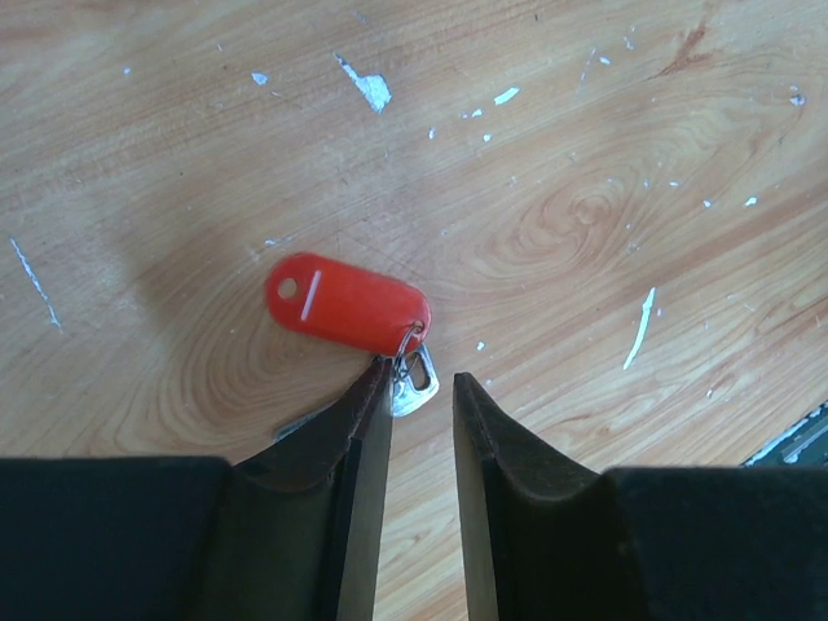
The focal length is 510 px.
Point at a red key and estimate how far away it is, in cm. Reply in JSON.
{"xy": [326, 298], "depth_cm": 14.1}
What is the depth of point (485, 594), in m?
0.074
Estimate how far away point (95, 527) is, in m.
0.032
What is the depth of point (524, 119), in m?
0.154
